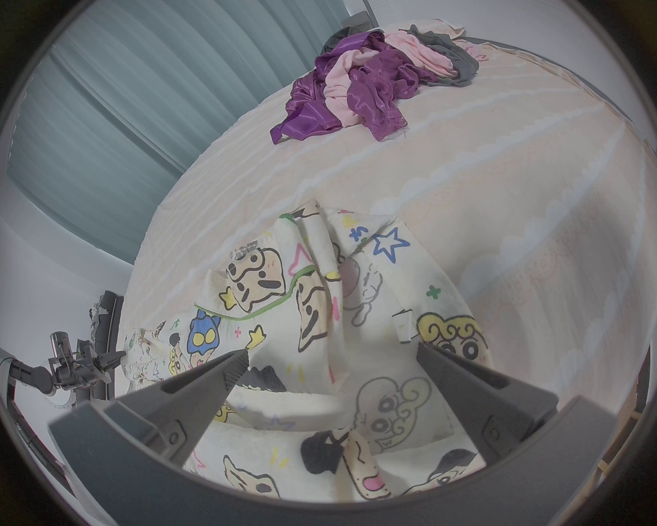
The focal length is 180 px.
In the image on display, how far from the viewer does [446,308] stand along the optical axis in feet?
0.277

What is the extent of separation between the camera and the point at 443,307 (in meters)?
0.086

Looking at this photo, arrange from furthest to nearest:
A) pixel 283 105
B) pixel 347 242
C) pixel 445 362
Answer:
pixel 283 105, pixel 347 242, pixel 445 362

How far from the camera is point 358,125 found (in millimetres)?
197

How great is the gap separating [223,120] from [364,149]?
4.729ft

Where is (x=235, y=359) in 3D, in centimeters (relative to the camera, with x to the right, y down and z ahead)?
(-4.6, 4.8, 7.6)

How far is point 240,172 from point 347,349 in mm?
346

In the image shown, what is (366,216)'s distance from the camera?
0.128 metres

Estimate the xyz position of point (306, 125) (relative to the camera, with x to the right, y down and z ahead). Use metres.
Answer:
(-0.032, -0.209, 0.226)

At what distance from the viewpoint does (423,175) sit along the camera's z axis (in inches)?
4.84

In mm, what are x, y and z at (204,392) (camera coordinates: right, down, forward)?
(-46, 49, 49)

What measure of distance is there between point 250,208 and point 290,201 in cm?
6.8

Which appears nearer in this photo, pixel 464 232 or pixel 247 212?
pixel 464 232

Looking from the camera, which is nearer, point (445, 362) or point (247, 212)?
point (445, 362)

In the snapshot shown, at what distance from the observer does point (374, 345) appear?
3.71 inches

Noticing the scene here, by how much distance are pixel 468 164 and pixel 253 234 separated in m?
0.216

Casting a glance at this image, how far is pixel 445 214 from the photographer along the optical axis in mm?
104

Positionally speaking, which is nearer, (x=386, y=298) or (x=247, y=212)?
(x=386, y=298)

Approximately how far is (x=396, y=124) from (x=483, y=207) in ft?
0.396

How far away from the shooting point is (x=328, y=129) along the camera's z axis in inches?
8.33

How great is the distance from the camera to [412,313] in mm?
92

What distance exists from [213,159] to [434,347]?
775mm

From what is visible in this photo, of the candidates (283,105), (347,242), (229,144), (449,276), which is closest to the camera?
(449,276)
